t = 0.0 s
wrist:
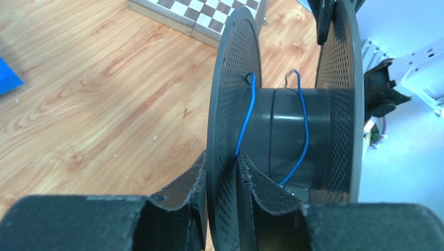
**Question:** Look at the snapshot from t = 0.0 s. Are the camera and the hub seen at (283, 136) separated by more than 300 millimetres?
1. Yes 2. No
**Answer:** 2.

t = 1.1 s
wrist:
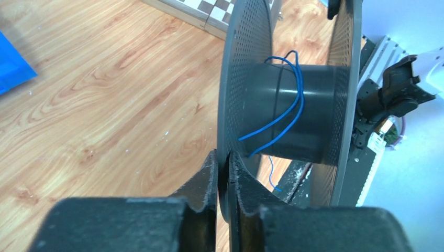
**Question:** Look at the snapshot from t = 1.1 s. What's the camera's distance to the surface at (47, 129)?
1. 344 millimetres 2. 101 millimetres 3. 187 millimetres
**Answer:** 1.

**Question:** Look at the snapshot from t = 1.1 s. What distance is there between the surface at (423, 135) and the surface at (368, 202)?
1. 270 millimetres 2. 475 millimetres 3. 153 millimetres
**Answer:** 1.

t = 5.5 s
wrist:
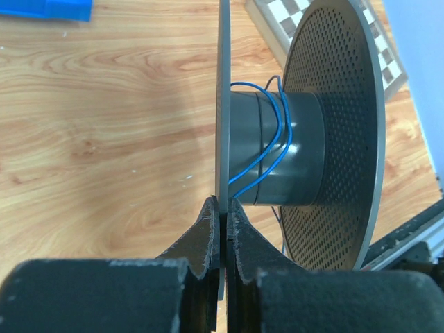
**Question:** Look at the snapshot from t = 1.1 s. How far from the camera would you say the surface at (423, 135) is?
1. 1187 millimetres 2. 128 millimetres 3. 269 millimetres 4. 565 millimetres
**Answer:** 4.

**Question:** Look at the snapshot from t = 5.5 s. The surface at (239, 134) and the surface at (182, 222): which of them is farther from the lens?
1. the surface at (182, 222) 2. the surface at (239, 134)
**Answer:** 1.

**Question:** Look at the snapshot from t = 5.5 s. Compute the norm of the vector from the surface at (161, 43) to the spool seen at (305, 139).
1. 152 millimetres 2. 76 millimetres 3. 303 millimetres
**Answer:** 3.

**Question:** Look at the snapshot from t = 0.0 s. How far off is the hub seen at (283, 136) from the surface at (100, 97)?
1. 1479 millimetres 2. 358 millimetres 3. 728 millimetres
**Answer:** 2.

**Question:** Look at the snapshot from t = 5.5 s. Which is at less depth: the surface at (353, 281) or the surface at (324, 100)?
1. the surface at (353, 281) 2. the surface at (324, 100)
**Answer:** 1.

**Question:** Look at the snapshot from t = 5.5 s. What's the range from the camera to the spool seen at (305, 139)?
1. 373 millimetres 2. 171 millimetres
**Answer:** 2.

